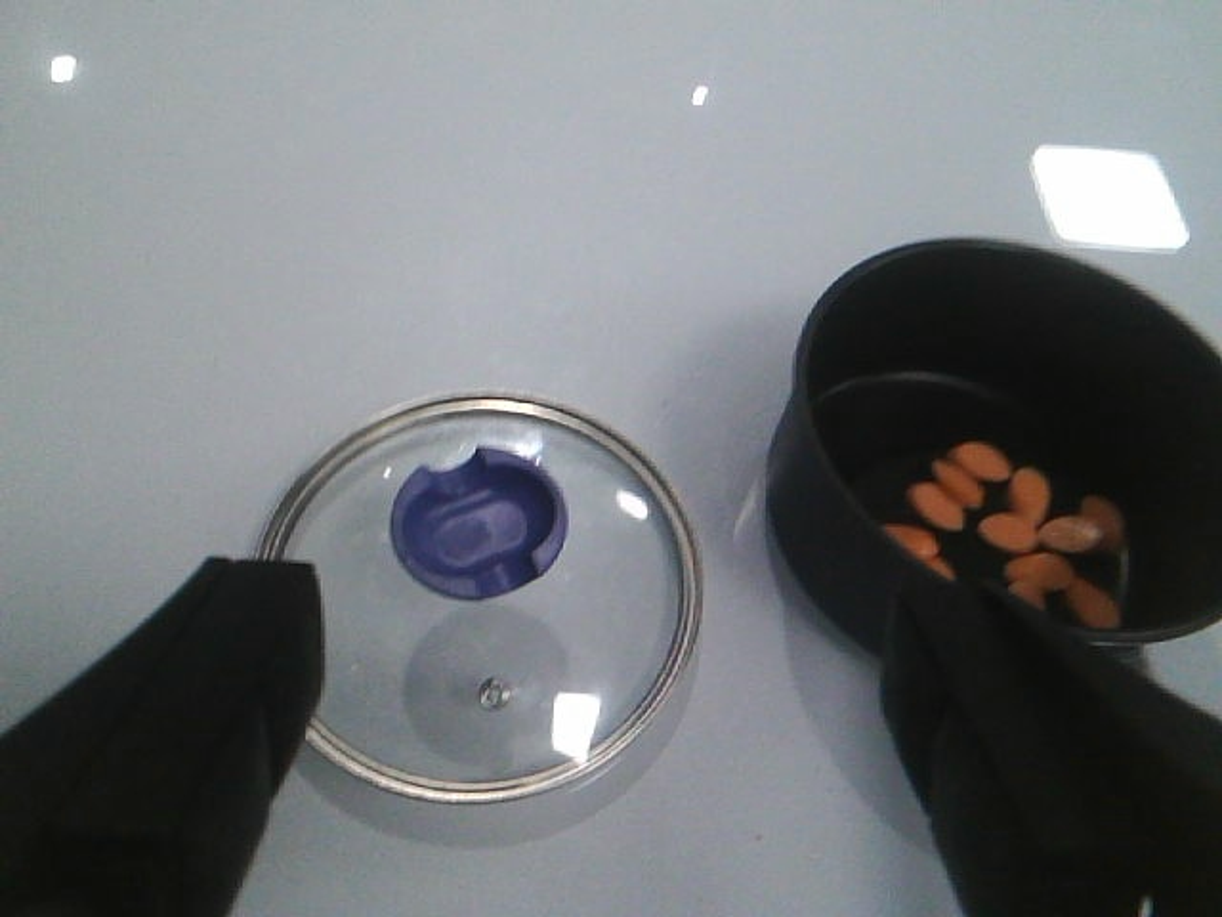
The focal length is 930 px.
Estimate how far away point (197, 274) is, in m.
0.445
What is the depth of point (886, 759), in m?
0.348
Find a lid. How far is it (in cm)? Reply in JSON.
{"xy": [503, 554], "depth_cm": 32.6}
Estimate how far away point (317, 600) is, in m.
0.103
